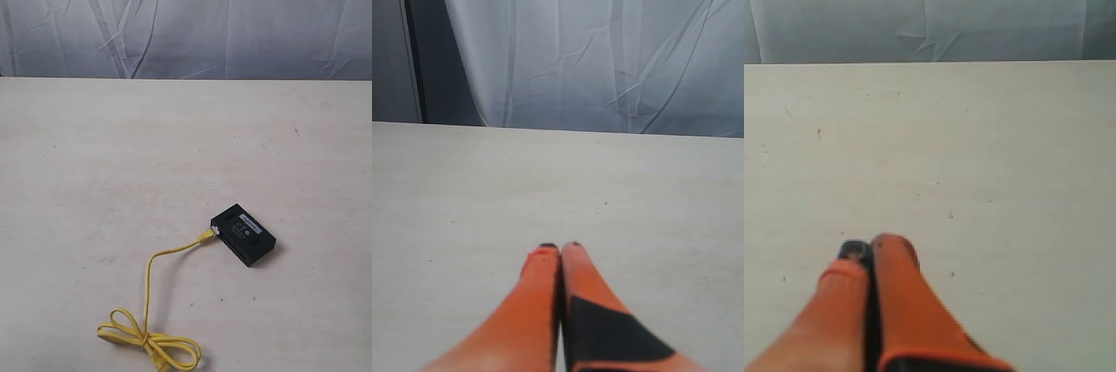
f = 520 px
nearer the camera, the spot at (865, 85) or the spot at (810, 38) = the spot at (865, 85)
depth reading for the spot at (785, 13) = 70.4 cm
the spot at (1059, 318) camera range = 35.2 cm
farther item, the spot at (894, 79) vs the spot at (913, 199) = the spot at (894, 79)
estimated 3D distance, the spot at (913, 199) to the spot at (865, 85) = 22.8 cm
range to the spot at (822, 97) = 59.1 cm
